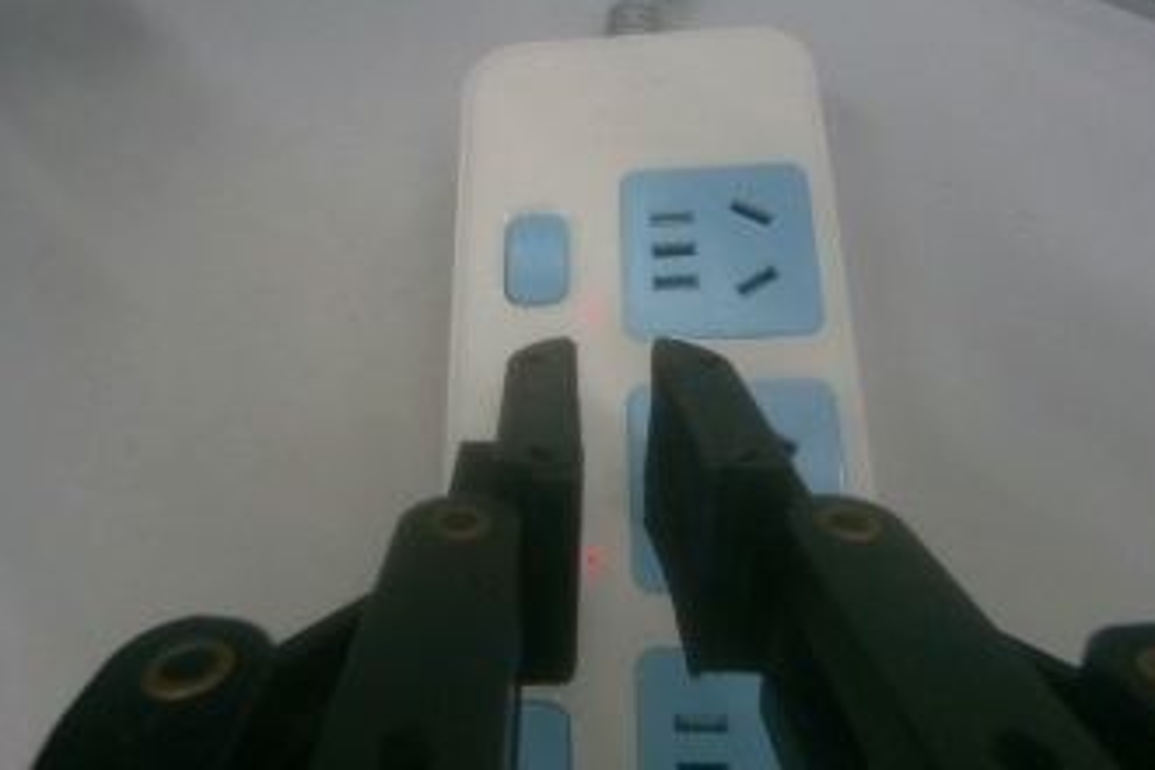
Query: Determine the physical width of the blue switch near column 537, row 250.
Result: ~12 mm
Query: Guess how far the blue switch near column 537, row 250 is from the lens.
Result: ~139 mm
